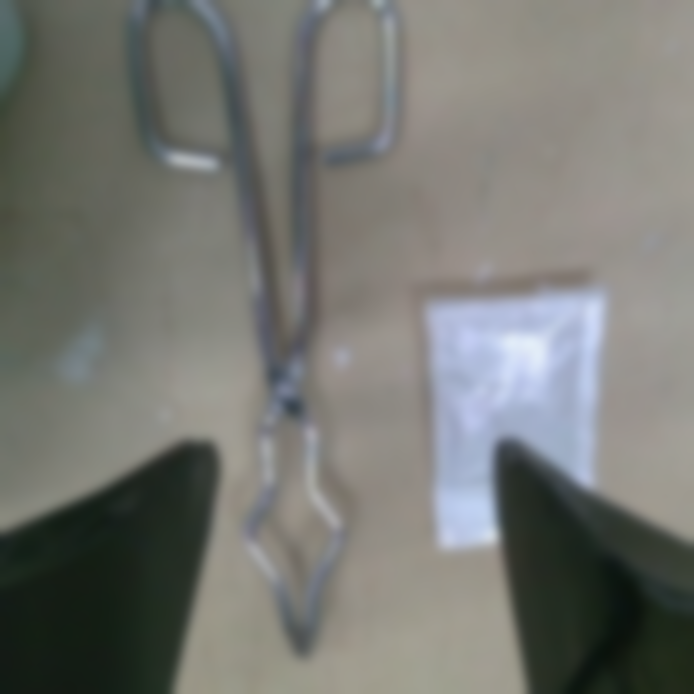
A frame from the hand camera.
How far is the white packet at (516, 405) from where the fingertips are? about 8.7 centimetres
